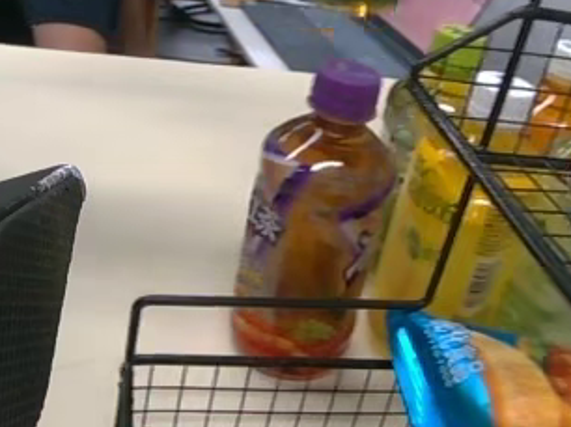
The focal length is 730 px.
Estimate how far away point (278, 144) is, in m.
0.333
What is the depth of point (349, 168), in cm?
32.4
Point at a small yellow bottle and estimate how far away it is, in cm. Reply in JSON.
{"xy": [487, 243], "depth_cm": 34.3}
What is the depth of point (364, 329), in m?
0.391
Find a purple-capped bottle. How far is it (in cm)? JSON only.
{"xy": [325, 174], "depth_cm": 32.2}
